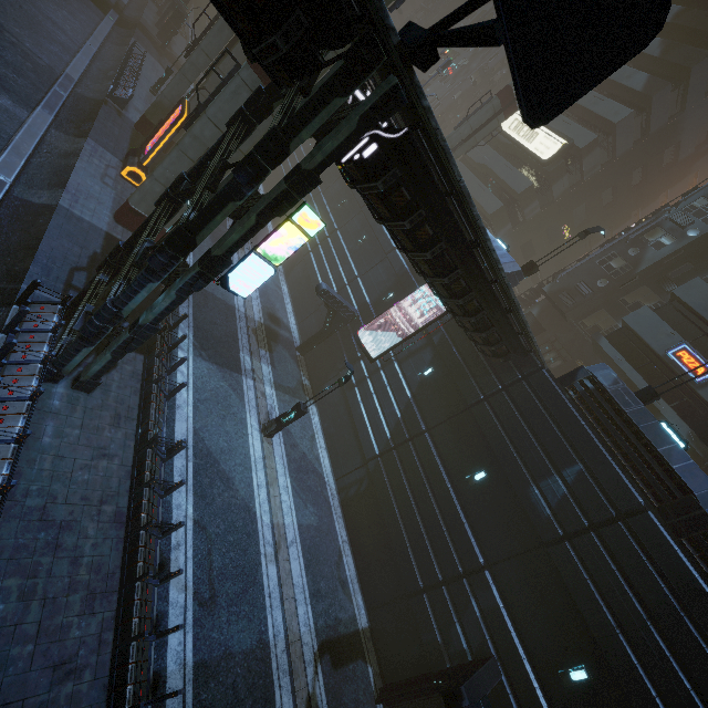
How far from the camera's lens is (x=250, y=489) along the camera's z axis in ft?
46.9

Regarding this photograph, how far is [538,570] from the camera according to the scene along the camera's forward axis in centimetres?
1299

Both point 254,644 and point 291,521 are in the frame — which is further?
point 291,521

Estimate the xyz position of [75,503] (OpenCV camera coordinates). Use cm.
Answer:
(-729, 393, 928)

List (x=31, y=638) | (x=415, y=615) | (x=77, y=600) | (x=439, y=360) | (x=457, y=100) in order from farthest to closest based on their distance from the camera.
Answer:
(x=457, y=100) → (x=439, y=360) → (x=415, y=615) → (x=77, y=600) → (x=31, y=638)

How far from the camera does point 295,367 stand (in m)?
22.8

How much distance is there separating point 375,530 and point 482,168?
37869 mm

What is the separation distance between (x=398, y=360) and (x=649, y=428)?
11194 millimetres

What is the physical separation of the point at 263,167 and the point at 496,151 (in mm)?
40596

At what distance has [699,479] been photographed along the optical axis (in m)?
12.0

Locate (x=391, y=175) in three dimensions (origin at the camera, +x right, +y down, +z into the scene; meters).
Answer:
(0.82, -3.93, 7.80)

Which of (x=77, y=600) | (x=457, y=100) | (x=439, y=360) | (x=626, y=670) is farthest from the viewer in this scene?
(x=457, y=100)

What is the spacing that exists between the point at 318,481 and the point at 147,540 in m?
9.43

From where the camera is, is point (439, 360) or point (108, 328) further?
point (439, 360)

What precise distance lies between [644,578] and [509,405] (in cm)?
692

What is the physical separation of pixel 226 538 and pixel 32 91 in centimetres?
2446

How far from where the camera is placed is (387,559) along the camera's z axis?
16203 millimetres

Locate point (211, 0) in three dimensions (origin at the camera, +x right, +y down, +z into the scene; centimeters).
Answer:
(-227, -564, 565)

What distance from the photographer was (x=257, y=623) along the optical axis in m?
11.5

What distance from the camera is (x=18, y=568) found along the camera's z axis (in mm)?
7789

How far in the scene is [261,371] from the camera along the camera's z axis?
1953cm

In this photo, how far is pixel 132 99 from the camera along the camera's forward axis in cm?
2492

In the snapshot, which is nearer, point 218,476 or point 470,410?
point 218,476
